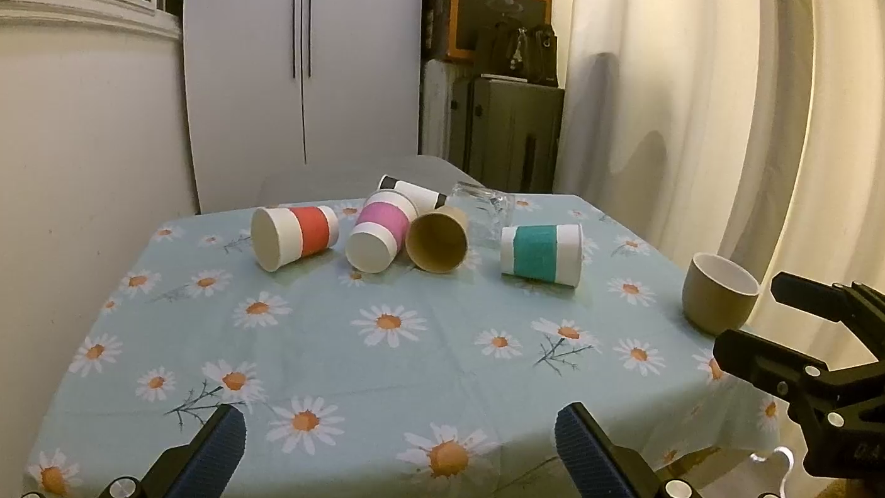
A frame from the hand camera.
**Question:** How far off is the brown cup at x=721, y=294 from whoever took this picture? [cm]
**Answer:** 31.4

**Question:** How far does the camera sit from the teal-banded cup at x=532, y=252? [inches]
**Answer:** 15.9

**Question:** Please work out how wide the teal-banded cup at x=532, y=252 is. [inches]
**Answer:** 2.4

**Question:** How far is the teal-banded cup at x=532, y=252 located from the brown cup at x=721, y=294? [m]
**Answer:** 0.224

